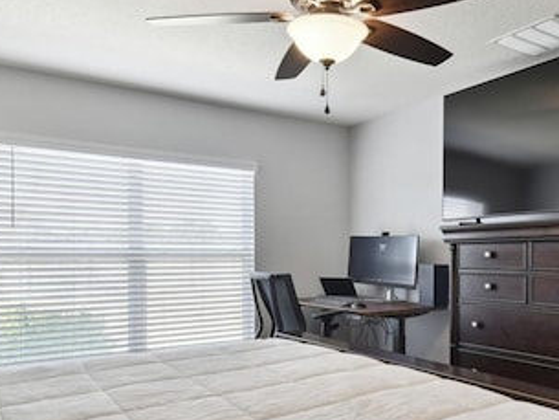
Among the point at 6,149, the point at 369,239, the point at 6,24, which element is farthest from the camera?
the point at 369,239

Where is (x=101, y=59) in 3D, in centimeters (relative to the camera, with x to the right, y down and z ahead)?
(-110, -93, 348)

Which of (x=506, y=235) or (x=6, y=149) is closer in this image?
(x=506, y=235)

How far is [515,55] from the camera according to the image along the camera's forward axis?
3189 millimetres

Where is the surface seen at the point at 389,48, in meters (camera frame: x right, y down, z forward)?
(0.47, -0.67, 2.23)

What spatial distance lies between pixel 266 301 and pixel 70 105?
193 centimetres

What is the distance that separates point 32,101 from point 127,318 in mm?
1622

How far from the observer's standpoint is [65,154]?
3848 mm

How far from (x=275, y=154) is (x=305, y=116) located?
44cm

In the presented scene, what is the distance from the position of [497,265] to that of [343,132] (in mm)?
2478

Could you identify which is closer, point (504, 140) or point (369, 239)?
point (504, 140)

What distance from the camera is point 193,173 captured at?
431 centimetres

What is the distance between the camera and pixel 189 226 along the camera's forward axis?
14.0 feet

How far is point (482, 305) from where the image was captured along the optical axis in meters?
2.92

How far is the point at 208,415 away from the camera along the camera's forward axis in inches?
51.3

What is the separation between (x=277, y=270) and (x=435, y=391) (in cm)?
315

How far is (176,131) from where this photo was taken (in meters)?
4.23

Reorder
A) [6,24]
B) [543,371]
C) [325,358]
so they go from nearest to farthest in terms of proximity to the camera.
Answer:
[325,358], [543,371], [6,24]

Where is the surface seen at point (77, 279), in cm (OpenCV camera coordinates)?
(-141, 51, 380)

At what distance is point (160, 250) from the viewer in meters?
4.13

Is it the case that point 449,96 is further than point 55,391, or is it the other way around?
point 449,96

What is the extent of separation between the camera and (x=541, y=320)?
2.59 meters

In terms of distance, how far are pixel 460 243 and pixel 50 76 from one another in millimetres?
2962
